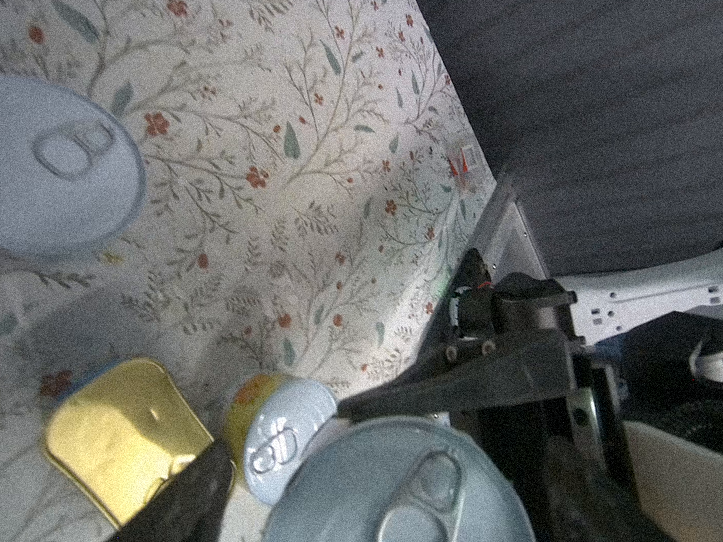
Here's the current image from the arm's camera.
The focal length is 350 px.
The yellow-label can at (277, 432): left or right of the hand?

Left.

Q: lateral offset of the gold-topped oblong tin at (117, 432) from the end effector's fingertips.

Left 13.4 cm.

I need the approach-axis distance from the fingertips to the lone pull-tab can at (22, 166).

9.2 cm.

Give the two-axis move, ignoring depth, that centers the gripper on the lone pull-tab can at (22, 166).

Left 15.7 cm; up 5.5 cm.

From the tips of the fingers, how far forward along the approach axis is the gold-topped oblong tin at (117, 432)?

5.9 cm.

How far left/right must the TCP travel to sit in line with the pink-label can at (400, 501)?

Right 0.5 cm.

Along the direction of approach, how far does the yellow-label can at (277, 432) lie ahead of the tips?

9.1 cm.

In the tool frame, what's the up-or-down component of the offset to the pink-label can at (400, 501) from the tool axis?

Down 0.7 cm.

